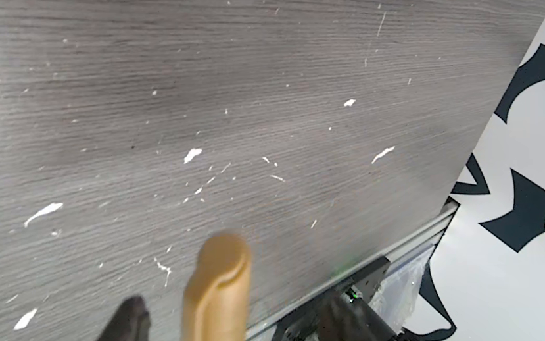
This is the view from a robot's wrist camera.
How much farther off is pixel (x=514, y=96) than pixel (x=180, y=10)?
Estimated 47.5 cm.
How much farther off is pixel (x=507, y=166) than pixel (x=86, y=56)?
Estimated 52.2 cm.
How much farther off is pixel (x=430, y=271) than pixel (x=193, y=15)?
Estimated 60.9 cm.
